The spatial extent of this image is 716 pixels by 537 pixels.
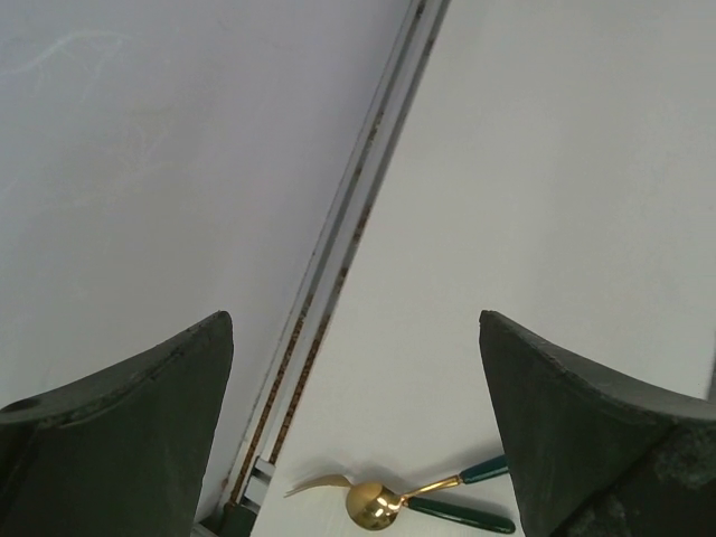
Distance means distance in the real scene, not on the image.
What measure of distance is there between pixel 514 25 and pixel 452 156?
0.492ft

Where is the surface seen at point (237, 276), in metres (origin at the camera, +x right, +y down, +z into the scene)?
(-0.111, 0.007, 0.390)

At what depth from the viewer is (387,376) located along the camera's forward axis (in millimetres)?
397

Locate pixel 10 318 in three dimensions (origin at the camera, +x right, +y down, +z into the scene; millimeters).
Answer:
(-186, 26, 229)

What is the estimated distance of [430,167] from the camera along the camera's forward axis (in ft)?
1.41

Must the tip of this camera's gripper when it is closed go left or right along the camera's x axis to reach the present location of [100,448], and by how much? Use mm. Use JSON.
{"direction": "left", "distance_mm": 43}

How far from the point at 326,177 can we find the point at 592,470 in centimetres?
41.8

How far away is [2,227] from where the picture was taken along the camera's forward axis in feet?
0.70

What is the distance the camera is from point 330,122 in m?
0.44

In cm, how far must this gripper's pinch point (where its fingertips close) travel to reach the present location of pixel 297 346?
32.2

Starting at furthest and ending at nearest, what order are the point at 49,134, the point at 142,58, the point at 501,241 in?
the point at 501,241, the point at 142,58, the point at 49,134

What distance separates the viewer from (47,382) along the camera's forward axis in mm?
259

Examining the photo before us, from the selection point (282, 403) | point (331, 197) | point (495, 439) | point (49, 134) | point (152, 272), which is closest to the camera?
point (49, 134)

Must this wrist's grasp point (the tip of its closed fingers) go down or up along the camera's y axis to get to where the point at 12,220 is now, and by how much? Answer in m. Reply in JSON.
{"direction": "up", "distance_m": 0.043}

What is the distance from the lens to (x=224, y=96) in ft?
1.02

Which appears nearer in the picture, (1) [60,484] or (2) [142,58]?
(1) [60,484]

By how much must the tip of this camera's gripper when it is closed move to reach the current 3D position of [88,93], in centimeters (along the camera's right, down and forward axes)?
(-14.2, -11.2, 7.9)

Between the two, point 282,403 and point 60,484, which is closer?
point 60,484

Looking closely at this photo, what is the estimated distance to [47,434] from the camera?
0.06 m

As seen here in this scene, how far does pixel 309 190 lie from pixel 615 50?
0.32 m

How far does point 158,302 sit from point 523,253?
11.82 inches

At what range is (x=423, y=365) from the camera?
38.9 centimetres

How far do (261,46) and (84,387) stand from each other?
1.012ft

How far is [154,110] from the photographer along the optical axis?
0.872 ft

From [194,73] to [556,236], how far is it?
31.0 cm

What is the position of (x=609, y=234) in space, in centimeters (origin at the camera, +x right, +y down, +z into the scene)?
(20.8, -2.9, 36.3)
